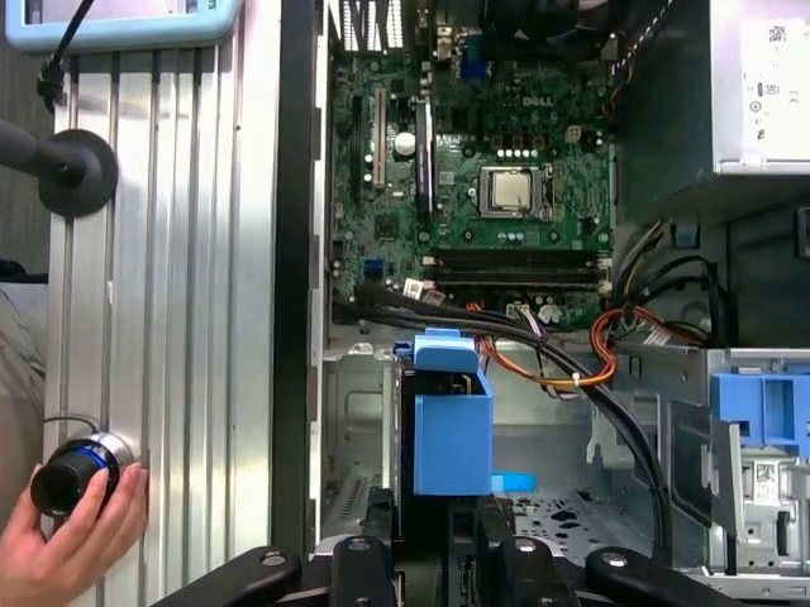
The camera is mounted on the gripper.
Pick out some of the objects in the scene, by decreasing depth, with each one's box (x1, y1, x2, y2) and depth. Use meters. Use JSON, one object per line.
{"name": "green motherboard", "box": [332, 53, 613, 330], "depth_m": 0.439}
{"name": "black cable bundle", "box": [628, 255, 734, 348], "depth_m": 0.439}
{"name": "black cable bundle", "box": [337, 285, 672, 567], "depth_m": 0.382}
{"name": "metal power supply", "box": [618, 0, 810, 221], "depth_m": 0.296}

